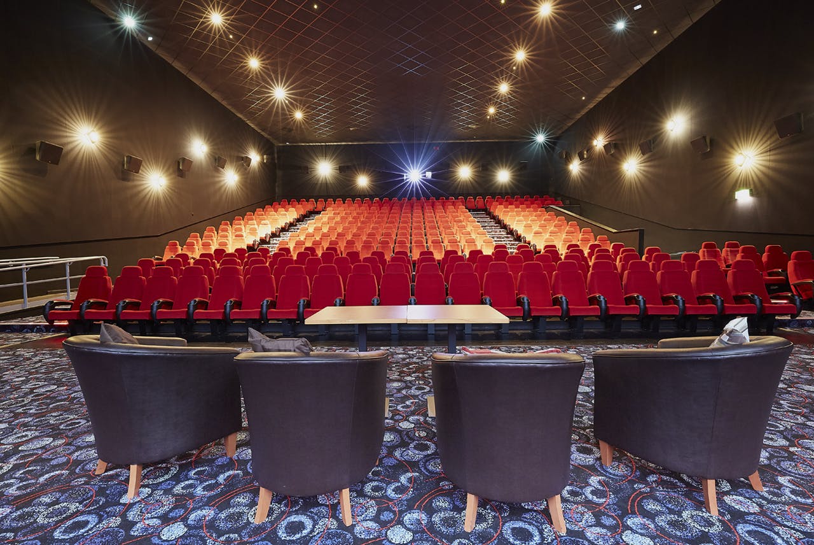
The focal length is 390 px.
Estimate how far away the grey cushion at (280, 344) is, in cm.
151.3
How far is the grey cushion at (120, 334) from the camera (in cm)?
158.5
